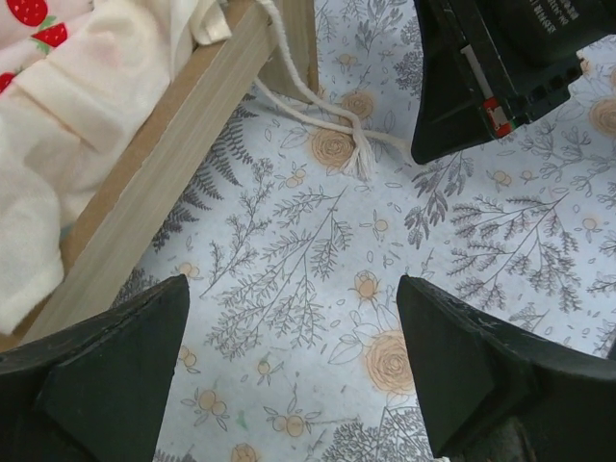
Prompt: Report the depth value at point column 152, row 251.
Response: 31 centimetres

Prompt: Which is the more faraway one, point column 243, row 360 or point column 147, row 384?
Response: point column 243, row 360

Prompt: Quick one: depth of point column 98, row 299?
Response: 21 centimetres

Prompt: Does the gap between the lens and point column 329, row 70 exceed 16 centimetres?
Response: yes

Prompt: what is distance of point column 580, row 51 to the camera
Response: 35 centimetres

